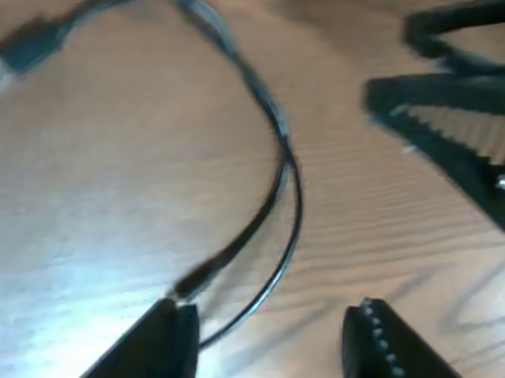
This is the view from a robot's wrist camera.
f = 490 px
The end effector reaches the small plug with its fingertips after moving 11.4 cm to the left, 1.8 cm up and 16.3 cm forward.
